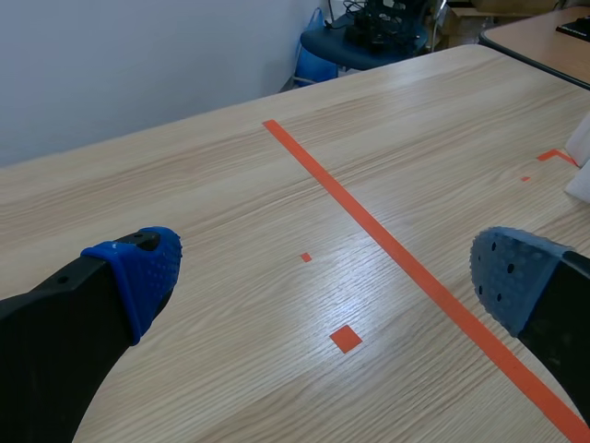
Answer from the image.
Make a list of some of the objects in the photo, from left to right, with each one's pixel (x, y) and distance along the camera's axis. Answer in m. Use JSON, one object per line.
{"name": "brown desk", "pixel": [283, 321], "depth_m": 0.304}
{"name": "blue plastic bag", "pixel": [310, 66], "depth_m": 1.710}
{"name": "blue chair", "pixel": [326, 43], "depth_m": 1.501}
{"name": "cardboard box", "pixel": [448, 22], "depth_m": 2.013}
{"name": "brown desk", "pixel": [536, 41], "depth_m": 0.744}

